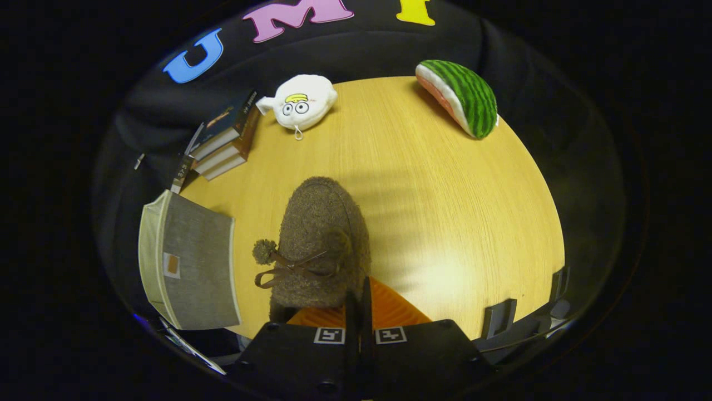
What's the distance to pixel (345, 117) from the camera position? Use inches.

The depth is 15 inches.

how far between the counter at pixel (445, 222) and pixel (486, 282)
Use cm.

Looks like 13 centimeters.

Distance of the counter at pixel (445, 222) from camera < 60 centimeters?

yes

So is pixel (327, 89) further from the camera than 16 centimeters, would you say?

yes

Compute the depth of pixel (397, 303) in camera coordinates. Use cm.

Depth: 10 centimeters.

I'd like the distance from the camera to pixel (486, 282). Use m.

Approximately 0.20 meters.

